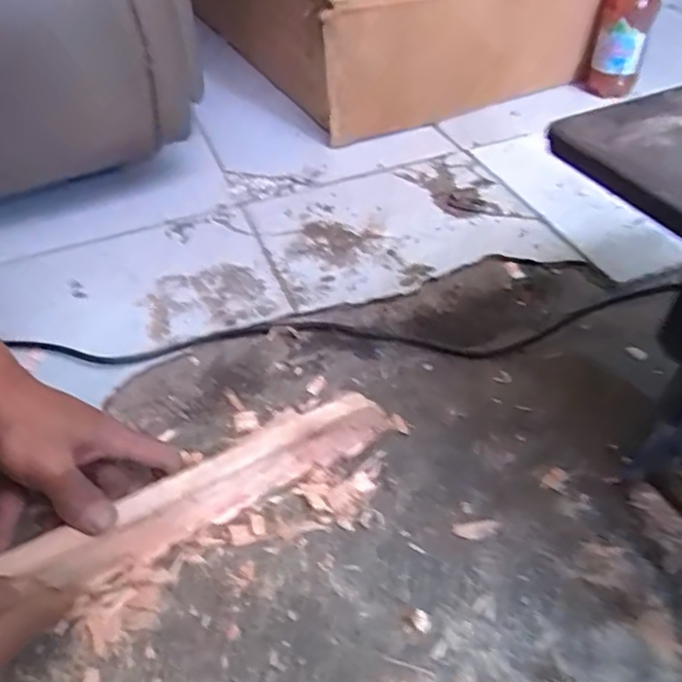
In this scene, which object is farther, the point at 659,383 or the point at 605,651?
the point at 659,383

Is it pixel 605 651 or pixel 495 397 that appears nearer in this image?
pixel 605 651

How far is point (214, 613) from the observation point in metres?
0.377

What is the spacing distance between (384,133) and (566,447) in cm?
50.0

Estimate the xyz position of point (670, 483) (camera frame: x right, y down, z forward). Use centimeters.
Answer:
(24.0, 10.5, 42.7)

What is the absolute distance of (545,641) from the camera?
355mm

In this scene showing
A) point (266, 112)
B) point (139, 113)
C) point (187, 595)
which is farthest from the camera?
point (266, 112)

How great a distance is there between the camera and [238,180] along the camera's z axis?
0.736 m

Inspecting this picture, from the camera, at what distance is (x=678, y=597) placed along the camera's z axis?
370 mm

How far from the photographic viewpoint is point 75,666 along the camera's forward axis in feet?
1.170

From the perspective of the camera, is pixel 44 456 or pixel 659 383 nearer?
pixel 44 456

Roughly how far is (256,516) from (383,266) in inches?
11.44

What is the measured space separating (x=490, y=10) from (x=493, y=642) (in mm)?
702

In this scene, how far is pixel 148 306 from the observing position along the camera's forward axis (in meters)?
0.581

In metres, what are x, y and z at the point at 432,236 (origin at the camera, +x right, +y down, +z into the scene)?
(0.100, -0.112, 0.643)

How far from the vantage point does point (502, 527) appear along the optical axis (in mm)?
410

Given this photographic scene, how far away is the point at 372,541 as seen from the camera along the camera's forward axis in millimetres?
408

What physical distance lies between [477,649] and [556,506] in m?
0.120

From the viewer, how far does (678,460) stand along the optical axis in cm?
43.9

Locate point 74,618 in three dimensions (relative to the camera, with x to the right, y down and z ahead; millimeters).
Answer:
(-170, 178, 375)

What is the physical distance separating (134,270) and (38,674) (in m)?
0.387

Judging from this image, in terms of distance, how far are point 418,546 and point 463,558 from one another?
0.103ft

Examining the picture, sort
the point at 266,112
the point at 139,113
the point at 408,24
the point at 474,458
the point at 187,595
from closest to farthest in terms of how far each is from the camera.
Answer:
the point at 187,595, the point at 474,458, the point at 139,113, the point at 408,24, the point at 266,112
